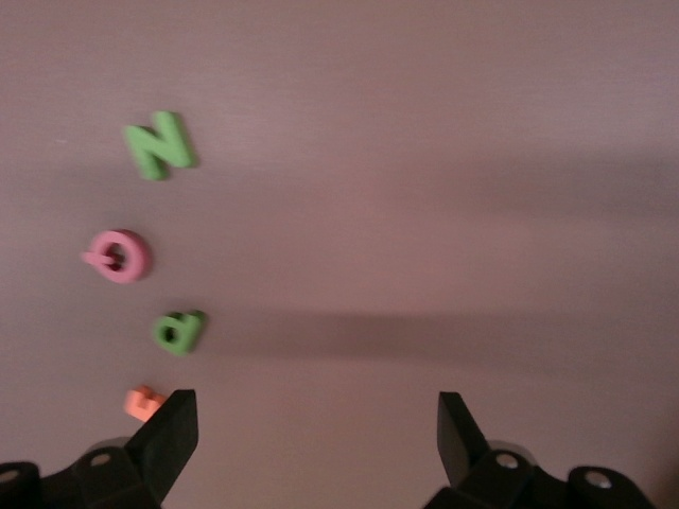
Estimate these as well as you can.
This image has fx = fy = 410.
Q: what is distance of the point at (333, 210) to the camera
Use cm. Round it. Tell me briefly.
A: 23 centimetres from the camera.
Q: I need the actual distance from the point at (85, 316) to the point at (300, 309), not the on-screen one. Use cm. Round it. Answer in a sentence.
A: My estimate is 15 centimetres.
Q: Do you think the point at (589, 355) or the point at (33, 459) is closer to the camera? Answer in a sentence.
A: The nearer one is the point at (589, 355).
Q: Is the point at (85, 316) less than 13 centimetres out from the lens?
A: No
